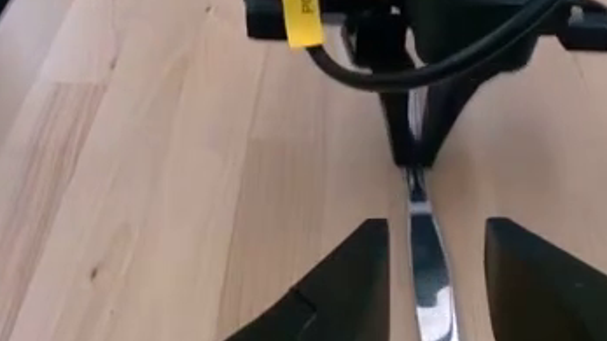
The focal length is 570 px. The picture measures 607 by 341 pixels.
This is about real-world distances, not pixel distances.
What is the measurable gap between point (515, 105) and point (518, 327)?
27.9cm

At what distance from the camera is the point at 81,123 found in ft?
1.171

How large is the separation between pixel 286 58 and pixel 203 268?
0.491 feet

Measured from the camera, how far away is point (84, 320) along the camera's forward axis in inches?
11.26

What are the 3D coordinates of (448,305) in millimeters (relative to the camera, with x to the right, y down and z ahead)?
(70, 65, 271)

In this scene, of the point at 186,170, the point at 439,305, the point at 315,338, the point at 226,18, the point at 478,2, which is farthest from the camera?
the point at 226,18

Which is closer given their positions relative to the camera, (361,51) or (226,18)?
(361,51)

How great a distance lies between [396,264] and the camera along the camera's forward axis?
286 mm

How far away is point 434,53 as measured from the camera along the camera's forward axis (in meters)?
0.225

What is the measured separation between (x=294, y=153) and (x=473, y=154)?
103mm

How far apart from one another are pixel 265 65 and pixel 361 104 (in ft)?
0.229

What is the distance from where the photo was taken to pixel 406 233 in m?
0.296

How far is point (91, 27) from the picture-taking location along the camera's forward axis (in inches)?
15.96

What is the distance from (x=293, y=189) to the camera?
31.7 cm

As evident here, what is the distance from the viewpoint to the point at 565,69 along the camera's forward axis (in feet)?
1.152

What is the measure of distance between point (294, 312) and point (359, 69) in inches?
9.45

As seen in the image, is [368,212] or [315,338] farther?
[368,212]

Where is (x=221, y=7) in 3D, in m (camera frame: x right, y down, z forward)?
(-0.056, -0.114, 0.407)

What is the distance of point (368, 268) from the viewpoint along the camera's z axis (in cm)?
8.2

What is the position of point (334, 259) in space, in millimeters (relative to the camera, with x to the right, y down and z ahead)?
(5, 13, 87)

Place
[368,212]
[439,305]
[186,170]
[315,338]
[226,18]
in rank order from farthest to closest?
[226,18] → [186,170] → [368,212] → [439,305] → [315,338]

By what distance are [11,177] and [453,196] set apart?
0.243m

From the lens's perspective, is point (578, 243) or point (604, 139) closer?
point (578, 243)
